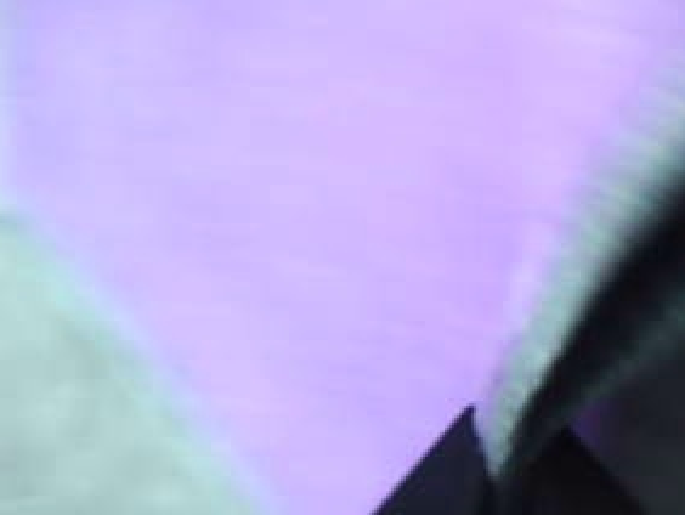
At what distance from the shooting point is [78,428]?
285 mm

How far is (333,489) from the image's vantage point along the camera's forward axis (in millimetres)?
176

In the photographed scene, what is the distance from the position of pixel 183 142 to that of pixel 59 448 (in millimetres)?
115

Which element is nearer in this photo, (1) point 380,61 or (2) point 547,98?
(2) point 547,98

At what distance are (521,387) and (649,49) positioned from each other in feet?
0.132

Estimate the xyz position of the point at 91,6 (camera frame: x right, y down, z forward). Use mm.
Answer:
(-52, -53, 239)

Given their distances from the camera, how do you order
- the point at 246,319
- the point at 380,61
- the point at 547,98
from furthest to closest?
1. the point at 246,319
2. the point at 380,61
3. the point at 547,98

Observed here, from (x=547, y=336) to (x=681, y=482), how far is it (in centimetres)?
2.4

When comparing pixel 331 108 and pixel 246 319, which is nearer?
pixel 331 108

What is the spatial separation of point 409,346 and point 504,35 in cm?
4.8

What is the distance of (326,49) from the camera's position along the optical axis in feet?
0.556

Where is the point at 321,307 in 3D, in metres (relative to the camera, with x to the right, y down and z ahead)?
(-0.003, 0.008, 0.178)

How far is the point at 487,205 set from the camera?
143 millimetres

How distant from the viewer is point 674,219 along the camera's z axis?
0.117 m

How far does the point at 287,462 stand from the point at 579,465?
0.087 m

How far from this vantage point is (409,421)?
0.160 m

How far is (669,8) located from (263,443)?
10.9 cm

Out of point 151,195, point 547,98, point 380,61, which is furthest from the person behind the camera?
point 151,195

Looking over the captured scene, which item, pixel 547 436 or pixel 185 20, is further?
pixel 185 20

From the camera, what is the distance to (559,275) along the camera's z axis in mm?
128

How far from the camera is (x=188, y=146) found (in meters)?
0.211

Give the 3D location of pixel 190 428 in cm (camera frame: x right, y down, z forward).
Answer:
(-3.0, 3.5, 23.4)

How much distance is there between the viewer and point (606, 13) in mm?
123
